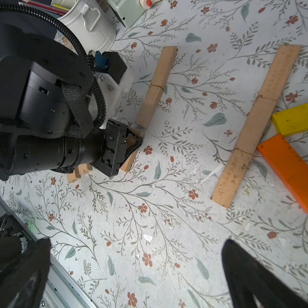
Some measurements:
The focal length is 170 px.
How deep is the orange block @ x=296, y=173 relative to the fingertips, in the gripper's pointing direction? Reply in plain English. Looking down the gripper's axis, the fingertips are behind the orange block @ x=296, y=173 by 112 mm.
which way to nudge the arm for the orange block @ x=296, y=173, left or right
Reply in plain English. Relative to the end effector, the orange block @ x=296, y=173 falls on the right.
